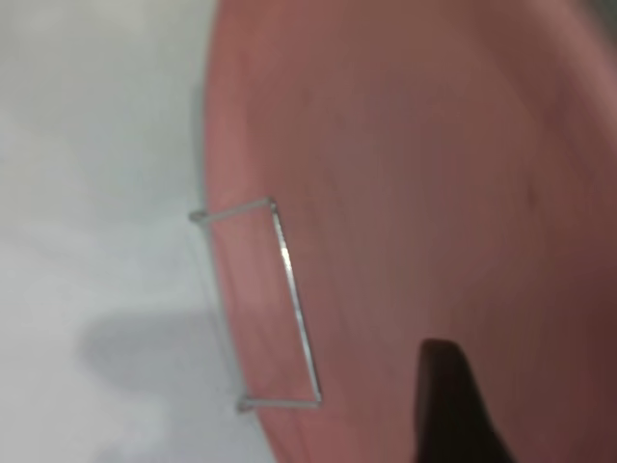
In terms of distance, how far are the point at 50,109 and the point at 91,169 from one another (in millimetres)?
30

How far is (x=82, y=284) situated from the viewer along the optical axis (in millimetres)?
244

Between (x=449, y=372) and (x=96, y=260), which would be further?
(x=96, y=260)

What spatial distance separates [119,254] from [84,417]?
0.067 metres

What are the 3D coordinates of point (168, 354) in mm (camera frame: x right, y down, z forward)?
(-58, 50, 251)

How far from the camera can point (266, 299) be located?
25.3cm

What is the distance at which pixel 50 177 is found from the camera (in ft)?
0.806

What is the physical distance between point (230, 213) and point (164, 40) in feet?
0.284

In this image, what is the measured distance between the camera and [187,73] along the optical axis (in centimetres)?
27.1

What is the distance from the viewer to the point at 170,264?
25.6 centimetres

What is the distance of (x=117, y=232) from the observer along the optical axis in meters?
0.251

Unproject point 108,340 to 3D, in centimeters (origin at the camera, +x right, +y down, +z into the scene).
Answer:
(-8.1, 4.3, 24.4)

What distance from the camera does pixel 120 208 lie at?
253 millimetres

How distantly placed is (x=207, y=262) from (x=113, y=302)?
0.043 meters

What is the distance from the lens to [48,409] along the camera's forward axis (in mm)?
234

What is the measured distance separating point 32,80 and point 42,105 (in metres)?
0.011

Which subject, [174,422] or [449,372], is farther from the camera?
[174,422]

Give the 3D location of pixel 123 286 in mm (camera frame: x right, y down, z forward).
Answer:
(-76, 21, 249)

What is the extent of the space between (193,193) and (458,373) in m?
0.180

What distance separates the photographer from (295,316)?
247 mm
